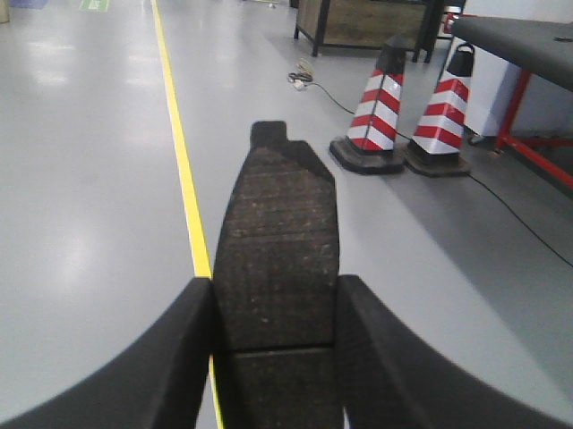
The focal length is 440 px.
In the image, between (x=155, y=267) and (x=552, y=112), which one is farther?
(x=552, y=112)

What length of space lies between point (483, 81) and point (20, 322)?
265.8 centimetres

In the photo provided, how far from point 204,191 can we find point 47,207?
24.75 inches

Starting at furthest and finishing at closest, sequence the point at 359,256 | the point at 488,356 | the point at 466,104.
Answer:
the point at 466,104
the point at 359,256
the point at 488,356

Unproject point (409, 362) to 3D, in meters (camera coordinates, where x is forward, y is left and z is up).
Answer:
(0.084, -0.025, -0.031)

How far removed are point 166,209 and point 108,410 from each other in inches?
71.81

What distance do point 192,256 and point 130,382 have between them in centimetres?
157.0

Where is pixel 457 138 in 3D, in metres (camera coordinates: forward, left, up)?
(2.424, -1.001, 0.316)

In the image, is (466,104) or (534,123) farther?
(534,123)

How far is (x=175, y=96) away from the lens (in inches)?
115.24

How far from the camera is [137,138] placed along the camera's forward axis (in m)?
2.350

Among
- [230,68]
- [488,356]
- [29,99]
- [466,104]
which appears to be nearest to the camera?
[488,356]

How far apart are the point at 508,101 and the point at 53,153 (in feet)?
8.237

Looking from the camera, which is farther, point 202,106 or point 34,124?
point 202,106

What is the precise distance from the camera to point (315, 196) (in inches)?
5.39

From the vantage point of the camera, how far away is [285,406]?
0.405ft

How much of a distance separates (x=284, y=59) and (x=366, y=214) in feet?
7.708

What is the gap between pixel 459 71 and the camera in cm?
224.5

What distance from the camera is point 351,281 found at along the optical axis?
12.2 cm

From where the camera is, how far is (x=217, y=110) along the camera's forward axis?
2.800m

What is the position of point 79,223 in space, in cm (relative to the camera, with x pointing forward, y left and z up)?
(170.6, 75.2, -10.9)

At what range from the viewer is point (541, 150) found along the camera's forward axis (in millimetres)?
2774

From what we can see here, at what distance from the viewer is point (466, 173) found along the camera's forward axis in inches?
96.02
